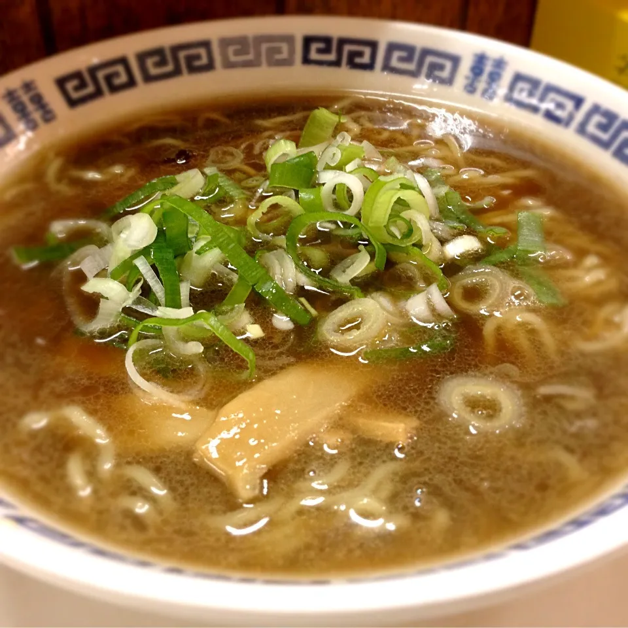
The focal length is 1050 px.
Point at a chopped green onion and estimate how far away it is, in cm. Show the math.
Pixel: (244, 261)
Endpoints: (172, 196), (307, 323)
Size in the image = √((307 - 172)² + (323 - 196)²) = 185 px
True size ≈ 4.6 cm
Depth = focal length × true size / size in the image = 1050 × 4.6 / 185 = 26.1 cm
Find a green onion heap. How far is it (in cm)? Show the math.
Pixel: (288, 253)
Endpoints: (17, 261), (543, 237)
Size in the image = √((543 - 17)² + (261 - 237)²) = 527 px
True size ≈ 13.5 cm
Depth = focal length × true size / size in the image = 1050 × 13.5 / 527 = 26.9 cm
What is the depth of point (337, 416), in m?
0.24
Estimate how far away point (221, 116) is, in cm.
34.5
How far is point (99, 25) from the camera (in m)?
0.35
